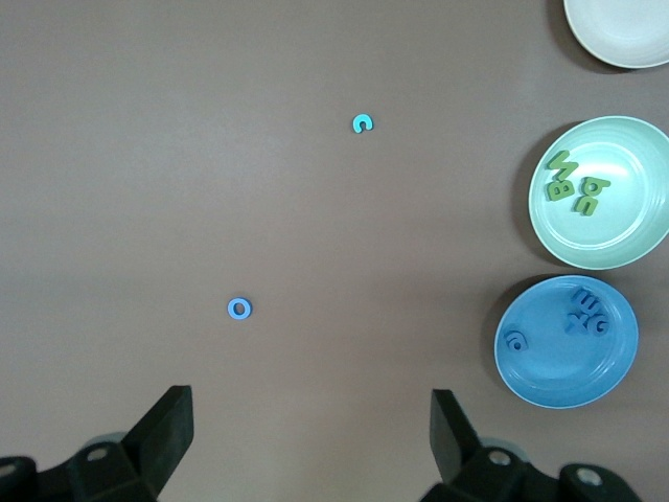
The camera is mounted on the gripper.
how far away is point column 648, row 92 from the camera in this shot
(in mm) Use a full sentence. The camera sees point column 648, row 92 at a depth of 520 mm.
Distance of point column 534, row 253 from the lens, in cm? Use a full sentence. Looking through the camera, point column 534, row 253 is about 56.3 cm away.
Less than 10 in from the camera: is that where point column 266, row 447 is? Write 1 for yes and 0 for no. 0
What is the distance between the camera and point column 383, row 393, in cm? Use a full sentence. Point column 383, row 393 appears at a camera distance of 60.8 cm.
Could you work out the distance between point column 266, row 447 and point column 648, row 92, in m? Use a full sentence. The segment joining point column 266, row 447 and point column 648, row 92 has a length of 0.733 m.
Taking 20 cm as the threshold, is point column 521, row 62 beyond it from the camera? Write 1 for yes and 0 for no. 1
